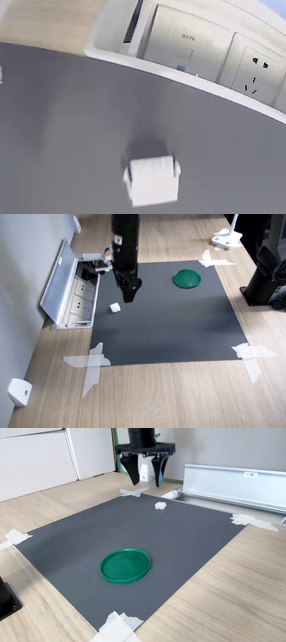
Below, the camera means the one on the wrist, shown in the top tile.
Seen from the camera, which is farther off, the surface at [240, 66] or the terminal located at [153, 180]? surface at [240, 66]
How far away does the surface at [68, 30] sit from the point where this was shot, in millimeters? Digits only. 147
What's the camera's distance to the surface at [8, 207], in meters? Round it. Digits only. 0.12
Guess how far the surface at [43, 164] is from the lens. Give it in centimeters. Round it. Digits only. 13
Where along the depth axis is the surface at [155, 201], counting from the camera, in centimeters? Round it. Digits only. 13
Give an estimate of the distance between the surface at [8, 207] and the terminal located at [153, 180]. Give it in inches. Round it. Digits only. 4
